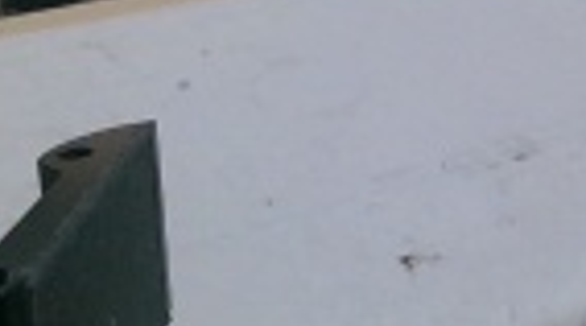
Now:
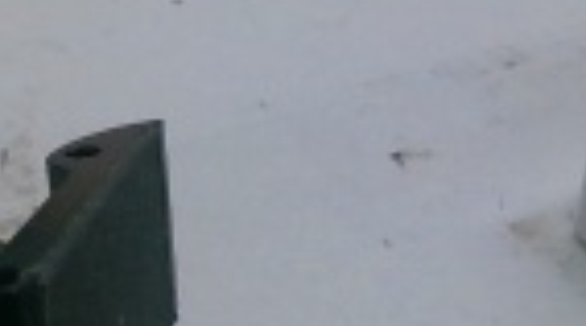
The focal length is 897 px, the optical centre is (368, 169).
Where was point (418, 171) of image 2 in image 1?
[427, 277]
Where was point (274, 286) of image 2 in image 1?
out of view
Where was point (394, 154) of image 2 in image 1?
[403, 258]
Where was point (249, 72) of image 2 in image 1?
[256, 164]
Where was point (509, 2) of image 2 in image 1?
[519, 86]
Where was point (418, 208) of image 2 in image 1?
[428, 319]
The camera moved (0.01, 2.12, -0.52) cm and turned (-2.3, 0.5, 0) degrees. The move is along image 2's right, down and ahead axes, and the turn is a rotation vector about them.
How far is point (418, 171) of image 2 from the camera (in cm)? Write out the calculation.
Match in image 1: (427, 277)
Lens distortion: small
Without the rotation = (427, 277) rotated by (2.3, -0.5, 0) degrees = (419, 241)
Parallax in y = 241 − 171 = 70 px
Pixels from centre = 241 − 169 = 72 px
Depth = (focal length × move down − pixels from centre × move ahead) ÷ parallax = (897 × 2.12 − 72 × (-0.52)) ÷ 70 = (1901.64 − (-37.44)) ÷ 70 = 1939.08 ÷ 70 = 27.7 cm
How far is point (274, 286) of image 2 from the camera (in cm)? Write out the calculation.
Match in image 1: out of view, so can't triangulate
Depth ≈ 23.5 cm
